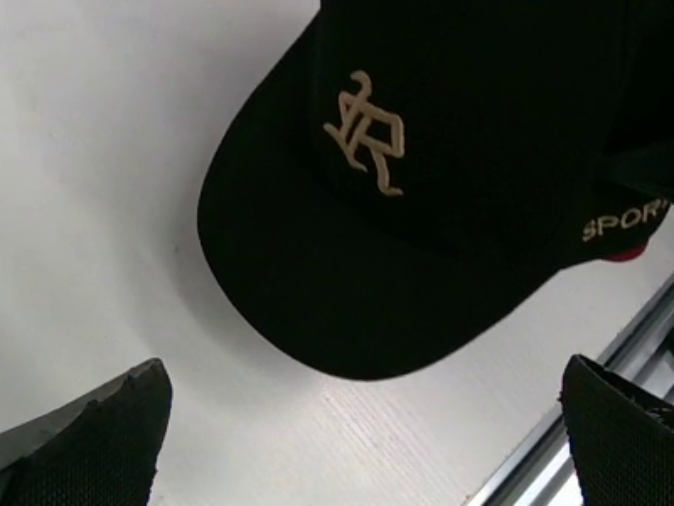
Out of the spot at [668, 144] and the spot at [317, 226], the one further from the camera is the spot at [317, 226].
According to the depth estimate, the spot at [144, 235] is 38 cm from the camera.
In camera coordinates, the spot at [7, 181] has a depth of 36 cm.
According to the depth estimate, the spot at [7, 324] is 34 cm from the camera.
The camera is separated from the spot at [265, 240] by 32 cm.
